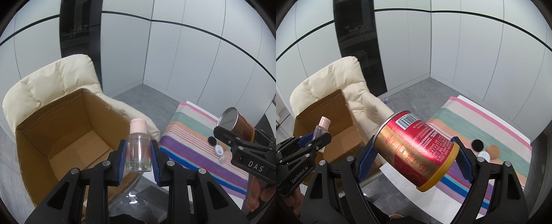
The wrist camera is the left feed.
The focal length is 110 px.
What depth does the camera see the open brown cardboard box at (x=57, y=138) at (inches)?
Roughly 12.4 inches
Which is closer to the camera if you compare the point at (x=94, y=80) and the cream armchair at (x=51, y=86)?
The cream armchair at (x=51, y=86)
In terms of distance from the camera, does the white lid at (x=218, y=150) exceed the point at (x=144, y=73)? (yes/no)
No
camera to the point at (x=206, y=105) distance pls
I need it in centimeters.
Roughly 113.8 centimeters
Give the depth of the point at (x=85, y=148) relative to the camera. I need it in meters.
Roughly 0.382 meters
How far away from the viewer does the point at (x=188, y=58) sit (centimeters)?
Roughly 100.5 centimeters
